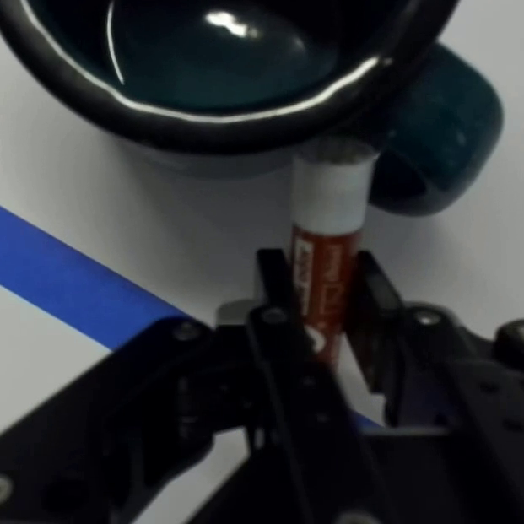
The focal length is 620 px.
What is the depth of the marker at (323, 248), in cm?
15.3
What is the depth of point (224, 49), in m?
0.205
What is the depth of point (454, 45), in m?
0.212
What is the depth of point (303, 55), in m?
0.203
